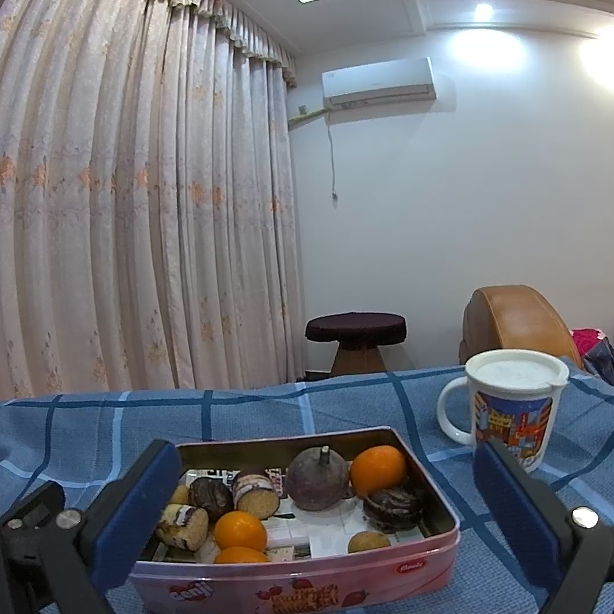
### Suppose the small tan fruit at pixel [368, 541] stays put and the white lidded mug is blown away from it. Would the white lidded mug drift to the right in the photo?
Yes.

### Is it false that the white lidded mug sits right of the photo's centre?
No.

